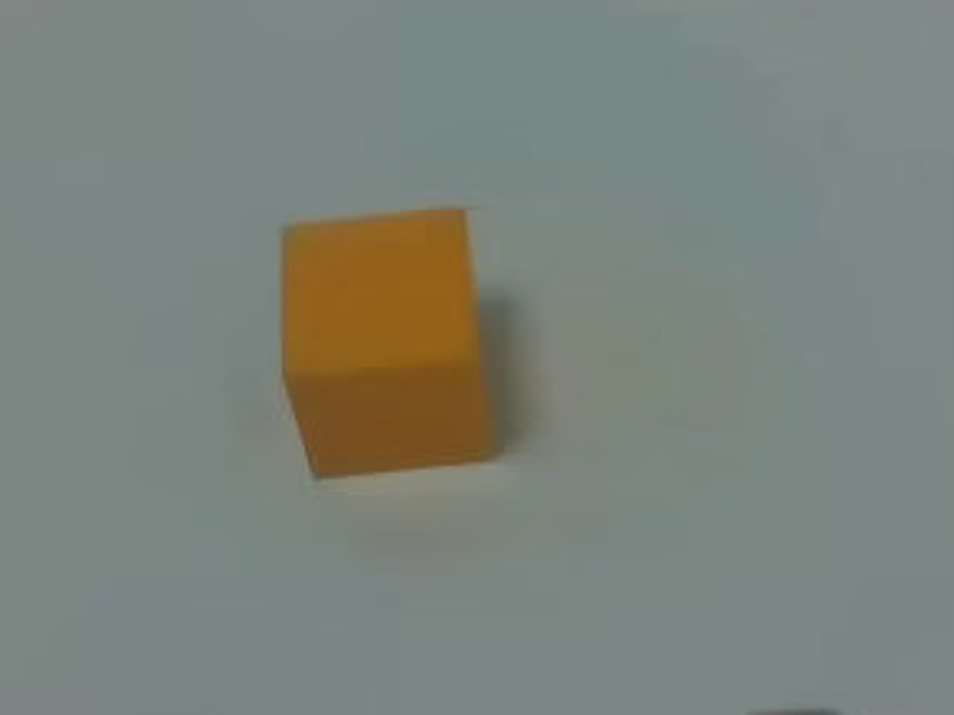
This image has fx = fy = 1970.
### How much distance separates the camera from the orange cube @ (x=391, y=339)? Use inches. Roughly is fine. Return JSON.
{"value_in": 15}

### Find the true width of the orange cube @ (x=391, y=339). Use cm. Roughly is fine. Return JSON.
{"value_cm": 4}

